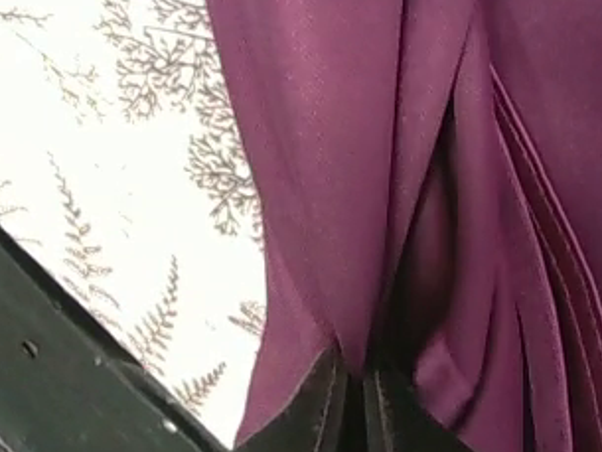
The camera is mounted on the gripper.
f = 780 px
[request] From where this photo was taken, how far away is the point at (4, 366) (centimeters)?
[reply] 24.0 cm
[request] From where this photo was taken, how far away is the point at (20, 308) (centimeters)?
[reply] 22.5 cm
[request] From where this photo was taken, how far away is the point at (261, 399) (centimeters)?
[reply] 17.6 cm
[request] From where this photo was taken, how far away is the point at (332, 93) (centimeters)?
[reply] 11.9 cm
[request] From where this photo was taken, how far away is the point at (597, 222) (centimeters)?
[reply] 12.8 cm
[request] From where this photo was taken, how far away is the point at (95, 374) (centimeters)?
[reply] 21.6 cm
